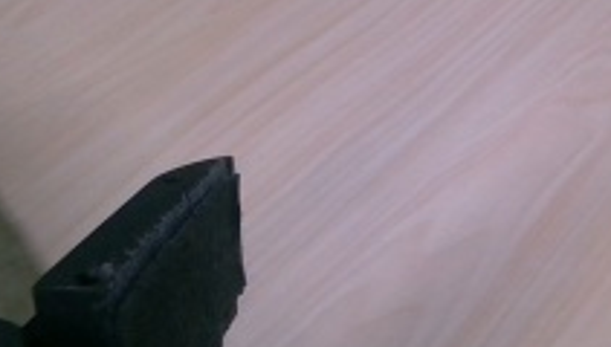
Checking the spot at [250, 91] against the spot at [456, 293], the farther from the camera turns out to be the spot at [250, 91].
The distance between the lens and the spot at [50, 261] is 279mm.
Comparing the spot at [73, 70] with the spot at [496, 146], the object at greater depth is the spot at [73, 70].
